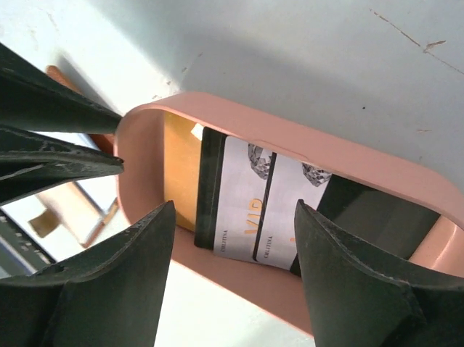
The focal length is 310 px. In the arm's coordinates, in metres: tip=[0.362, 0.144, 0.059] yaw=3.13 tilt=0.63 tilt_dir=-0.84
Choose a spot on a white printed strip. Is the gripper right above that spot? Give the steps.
White printed strip: at (244, 180)
Where the gripper would land: (256, 184)
Offset right in the image ≈ -0.007 m
Offset up in the image ≈ 0.002 m
Image right, in the arm's axes = (cos(yaw), sin(yaw)) = (cos(3.13), sin(3.13)) = (-1.000, 0.012)
Image up, in the arm's axes = (-sin(yaw), cos(yaw)) = (-0.012, -1.000)
Move = offset right × image right + offset up × image up = -0.007 × (-1.000, 0.012) + 0.002 × (-0.012, -1.000) = (0.007, -0.002) m
New position = tip + move = (0.362, 0.144) + (0.007, -0.002) = (0.369, 0.142) m
Distance to move = √(0.007² + (-0.002)²) = 0.007 m
Lined up (within 0.02 m)? 0.007 < 0.02, so yes
